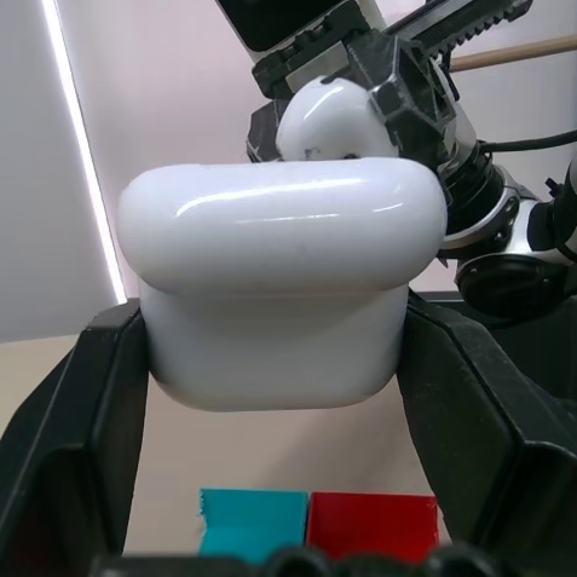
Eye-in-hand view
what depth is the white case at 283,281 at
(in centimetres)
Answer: ~7.4 centimetres
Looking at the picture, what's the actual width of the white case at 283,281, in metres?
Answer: ~0.045 metres
